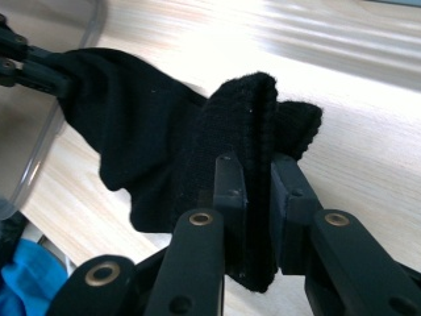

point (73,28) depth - 29 cm
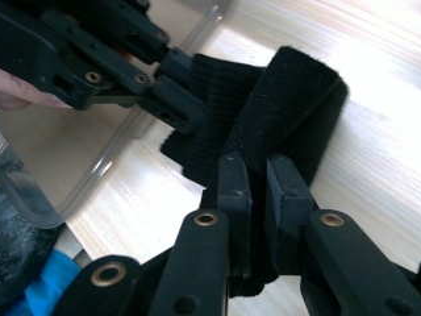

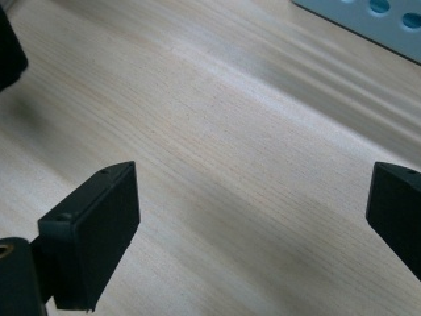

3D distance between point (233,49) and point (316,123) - 6 cm
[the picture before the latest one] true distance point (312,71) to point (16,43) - 11 cm
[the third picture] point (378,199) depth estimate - 9 cm
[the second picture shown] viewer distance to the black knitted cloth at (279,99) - 10 cm
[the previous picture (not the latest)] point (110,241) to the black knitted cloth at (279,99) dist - 15 cm
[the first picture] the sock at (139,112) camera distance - 21 cm
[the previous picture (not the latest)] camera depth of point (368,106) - 15 cm
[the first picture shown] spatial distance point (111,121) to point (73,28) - 15 cm
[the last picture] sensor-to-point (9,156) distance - 15 cm
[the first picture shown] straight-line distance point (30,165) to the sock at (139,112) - 13 cm
